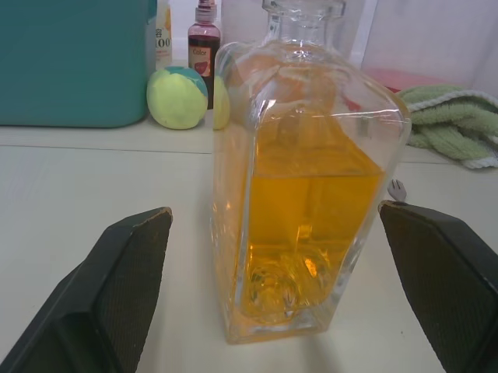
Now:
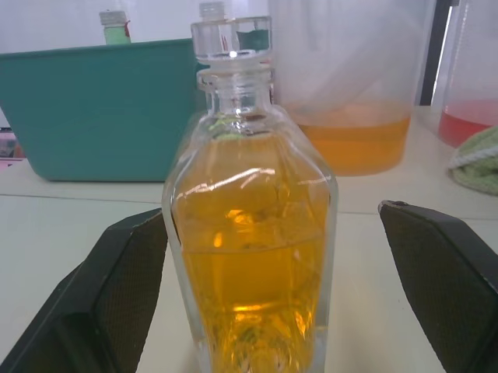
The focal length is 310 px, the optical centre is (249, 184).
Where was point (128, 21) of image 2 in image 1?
out of view
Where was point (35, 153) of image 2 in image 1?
out of view
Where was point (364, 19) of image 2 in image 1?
out of view
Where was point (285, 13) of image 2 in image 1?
out of view
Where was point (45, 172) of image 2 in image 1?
out of view
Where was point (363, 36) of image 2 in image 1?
out of view
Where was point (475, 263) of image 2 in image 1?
on the gripper
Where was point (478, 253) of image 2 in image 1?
on the gripper
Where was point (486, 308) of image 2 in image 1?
on the gripper
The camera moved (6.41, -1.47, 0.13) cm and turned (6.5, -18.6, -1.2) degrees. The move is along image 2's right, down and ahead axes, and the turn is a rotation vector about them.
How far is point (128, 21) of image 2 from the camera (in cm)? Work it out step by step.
In image 1: out of view, so can't triangulate
Depth by eye ≈ 48.6 cm
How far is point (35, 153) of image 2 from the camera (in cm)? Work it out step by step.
In image 1: out of view, so can't triangulate
Depth by eye ≈ 34.2 cm
